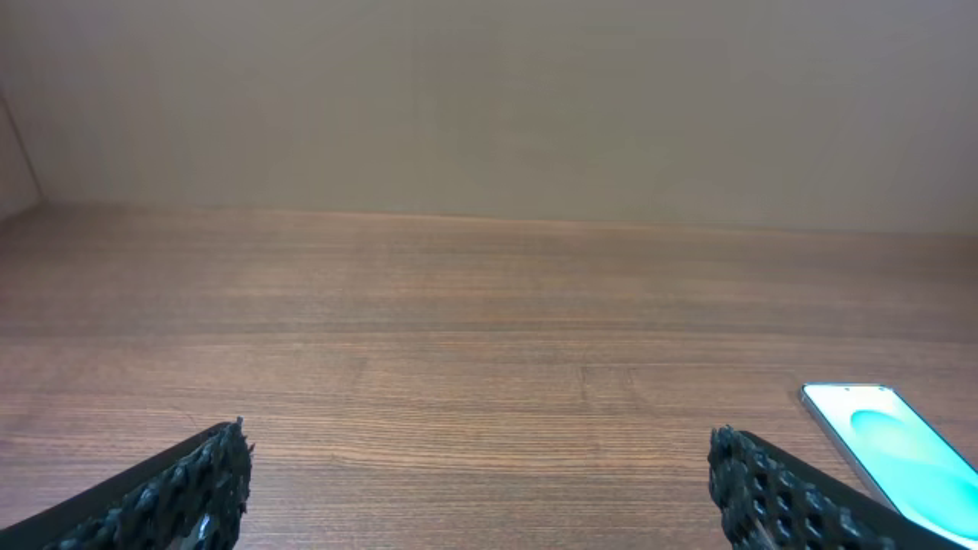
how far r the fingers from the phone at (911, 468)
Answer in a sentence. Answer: Distance is 355 millimetres.
